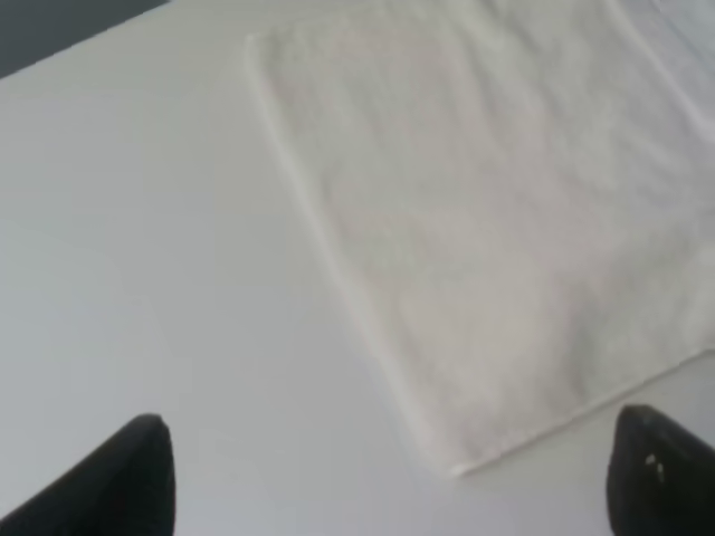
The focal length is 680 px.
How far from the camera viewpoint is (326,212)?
45.1cm

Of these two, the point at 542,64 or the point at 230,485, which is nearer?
the point at 230,485

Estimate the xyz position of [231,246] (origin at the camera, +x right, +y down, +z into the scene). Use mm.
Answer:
(-81, -12, 444)

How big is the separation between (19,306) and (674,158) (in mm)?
437

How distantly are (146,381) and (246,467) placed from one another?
0.08 m

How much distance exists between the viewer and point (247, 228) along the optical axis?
45.0cm

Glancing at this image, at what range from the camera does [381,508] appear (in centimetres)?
37.0

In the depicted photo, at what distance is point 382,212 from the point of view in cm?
44.4

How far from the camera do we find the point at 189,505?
1.233 feet

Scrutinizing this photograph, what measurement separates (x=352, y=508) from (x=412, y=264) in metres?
0.15

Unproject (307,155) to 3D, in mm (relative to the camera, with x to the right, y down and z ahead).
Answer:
(-33, -76, 472)

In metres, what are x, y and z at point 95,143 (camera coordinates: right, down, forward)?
(-0.185, -0.086, 0.486)

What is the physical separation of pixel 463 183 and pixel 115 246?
23.2cm

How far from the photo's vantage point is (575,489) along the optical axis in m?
0.37

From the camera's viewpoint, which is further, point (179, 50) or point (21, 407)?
point (179, 50)

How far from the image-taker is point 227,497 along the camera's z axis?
0.38 m

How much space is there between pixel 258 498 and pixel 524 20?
370 millimetres

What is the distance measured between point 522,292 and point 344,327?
0.11 meters

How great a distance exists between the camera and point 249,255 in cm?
44.1

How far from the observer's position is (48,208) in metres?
0.46

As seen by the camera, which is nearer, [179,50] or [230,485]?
[230,485]
